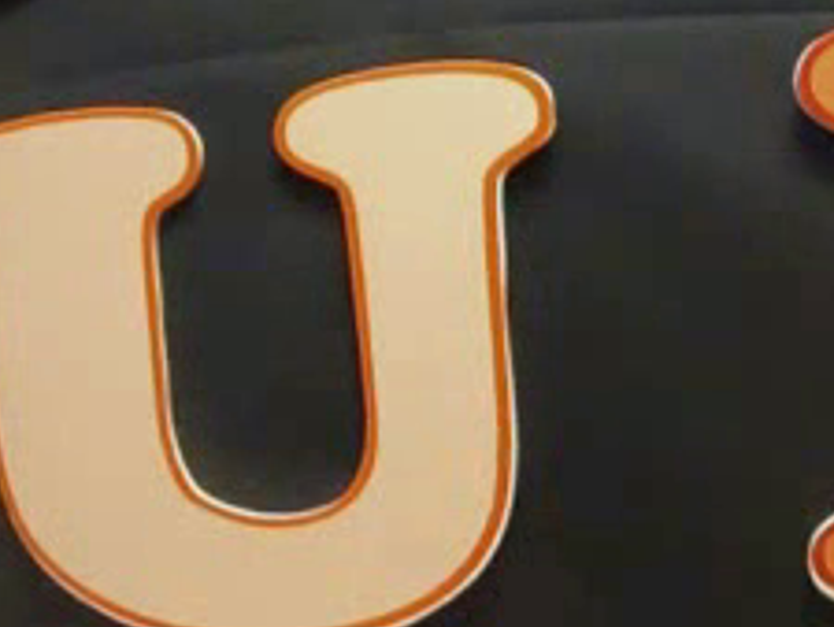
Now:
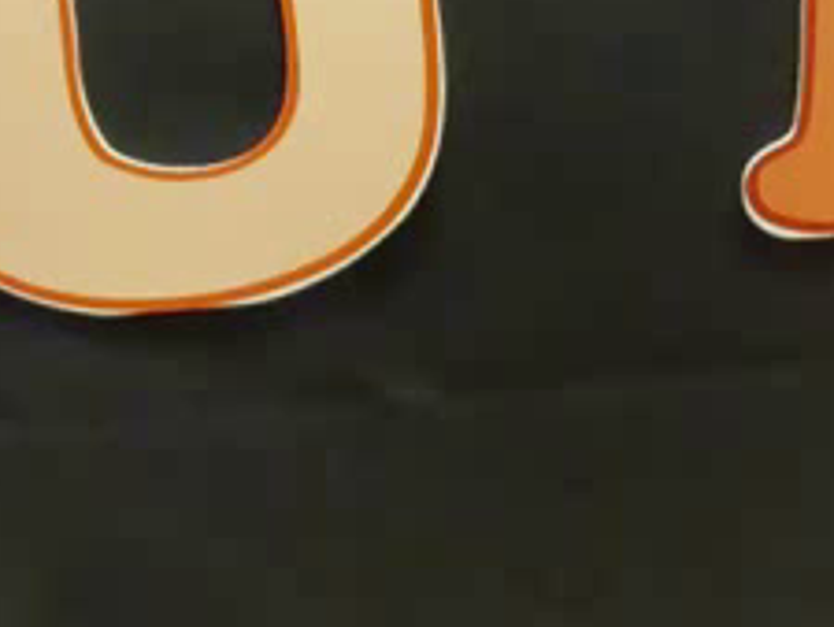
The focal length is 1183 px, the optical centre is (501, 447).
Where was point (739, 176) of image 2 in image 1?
[807, 545]
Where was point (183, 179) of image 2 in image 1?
[266, 525]
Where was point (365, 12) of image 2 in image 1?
[440, 376]
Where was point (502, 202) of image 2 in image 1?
[572, 565]
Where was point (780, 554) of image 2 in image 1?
out of view
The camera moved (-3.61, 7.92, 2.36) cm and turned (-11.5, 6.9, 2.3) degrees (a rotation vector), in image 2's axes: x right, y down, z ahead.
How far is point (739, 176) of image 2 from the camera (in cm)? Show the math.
Match in image 1: (807, 545)
Lens distortion: too large to triangulate
Depth by eye ~ 56.3 cm
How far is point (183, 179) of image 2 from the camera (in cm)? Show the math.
Match in image 1: (266, 525)
Lens distortion: too large to triangulate
Depth by eye ~ 56.0 cm
